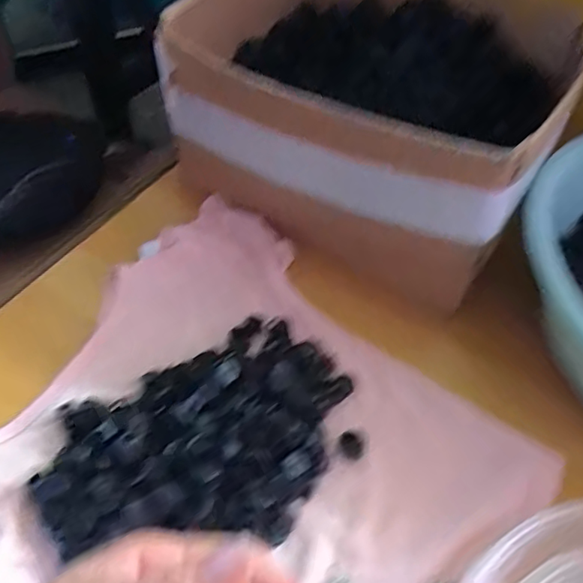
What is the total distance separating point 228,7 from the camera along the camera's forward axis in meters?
0.446

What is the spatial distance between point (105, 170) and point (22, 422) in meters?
0.307

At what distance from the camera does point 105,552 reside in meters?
0.218

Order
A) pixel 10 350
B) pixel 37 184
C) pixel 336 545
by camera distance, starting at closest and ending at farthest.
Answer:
pixel 336 545 → pixel 10 350 → pixel 37 184

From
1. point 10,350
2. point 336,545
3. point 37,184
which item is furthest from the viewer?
point 37,184

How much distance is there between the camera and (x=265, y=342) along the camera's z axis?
0.395 meters

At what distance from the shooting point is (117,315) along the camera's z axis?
40.8cm

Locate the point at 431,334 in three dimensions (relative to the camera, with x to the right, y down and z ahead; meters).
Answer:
(0.106, 0.032, 0.437)

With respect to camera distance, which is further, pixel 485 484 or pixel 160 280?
pixel 160 280

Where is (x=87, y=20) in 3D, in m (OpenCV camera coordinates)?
(-0.502, -0.666, 1.337)

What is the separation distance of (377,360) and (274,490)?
0.117 meters

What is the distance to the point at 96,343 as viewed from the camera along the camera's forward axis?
1.291 ft

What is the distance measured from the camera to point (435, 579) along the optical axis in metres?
0.325

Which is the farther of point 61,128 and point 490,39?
point 61,128

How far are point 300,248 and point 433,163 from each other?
141mm

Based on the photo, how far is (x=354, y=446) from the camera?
1.197 feet

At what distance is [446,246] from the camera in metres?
0.377

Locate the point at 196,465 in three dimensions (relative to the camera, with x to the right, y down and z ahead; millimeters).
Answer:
(-55, 100, 331)

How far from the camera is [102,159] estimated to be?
22.44 inches

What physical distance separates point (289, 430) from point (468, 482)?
4.51 inches

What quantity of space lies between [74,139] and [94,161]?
0.028 metres

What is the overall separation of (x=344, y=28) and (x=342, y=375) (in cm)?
31.7

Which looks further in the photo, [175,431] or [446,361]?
[446,361]
